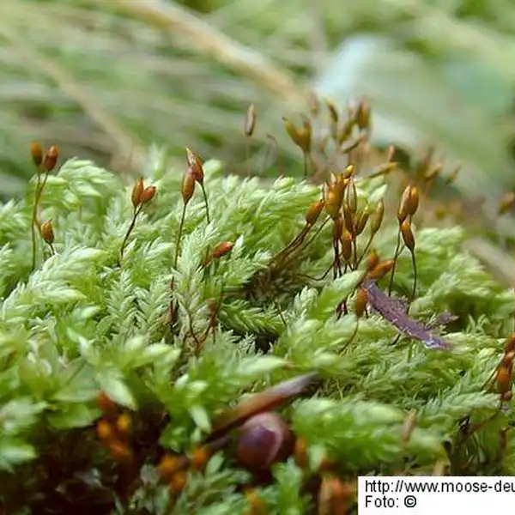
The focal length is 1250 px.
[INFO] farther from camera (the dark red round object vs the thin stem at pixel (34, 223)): the thin stem
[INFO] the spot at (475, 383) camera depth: 6.4 inches
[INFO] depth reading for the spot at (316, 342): 6.2 inches
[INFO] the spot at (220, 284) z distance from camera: 6.5 inches
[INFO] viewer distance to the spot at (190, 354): 6.1 inches
